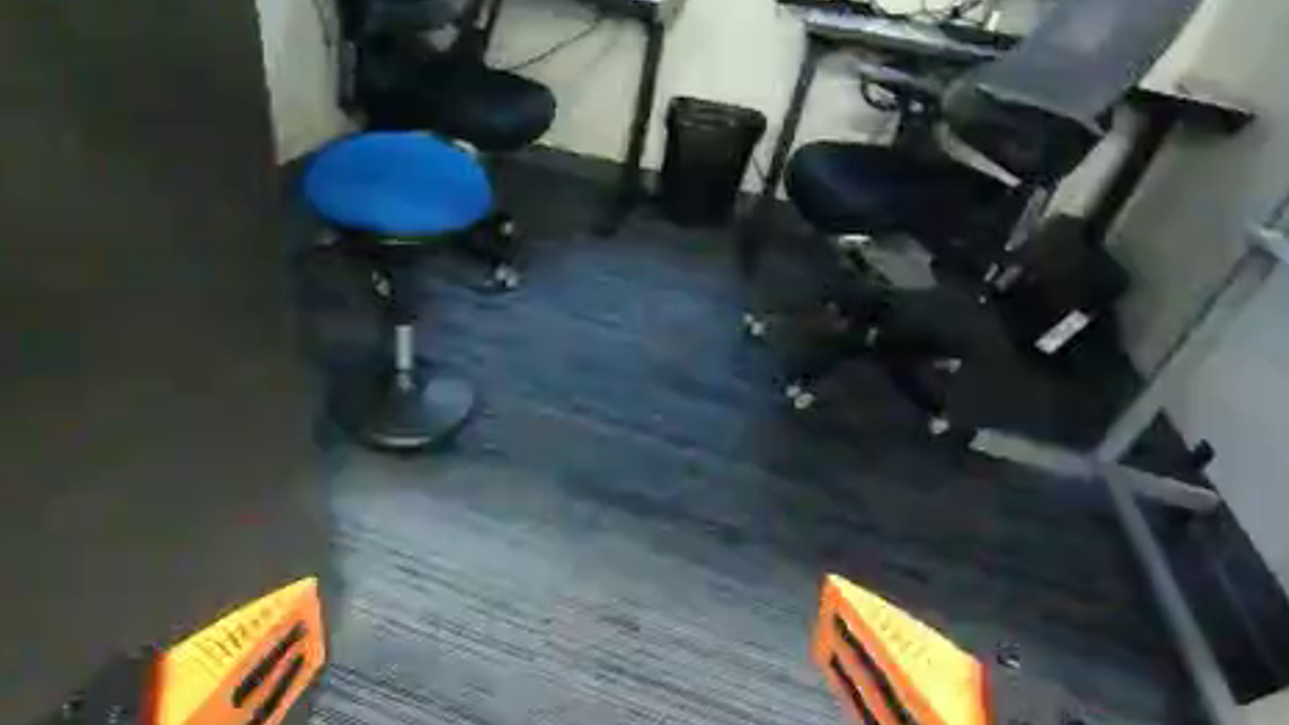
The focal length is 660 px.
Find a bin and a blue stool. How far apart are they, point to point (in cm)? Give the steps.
Bin: pixel (712, 134), depth ≈ 245.6 cm
Blue stool: pixel (398, 195), depth ≈ 110.5 cm
Difference in the image plane ≈ 112.5 cm
Depth difference = 245.6 - 110.5 = 135.1 cm
Straight-line distance = √(difference in the image plane² + depth difference²) = √(112.5² + 135.1²) = 175.8 cm
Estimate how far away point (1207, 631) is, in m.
1.275
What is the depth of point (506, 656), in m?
1.085
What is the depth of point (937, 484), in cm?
154.4
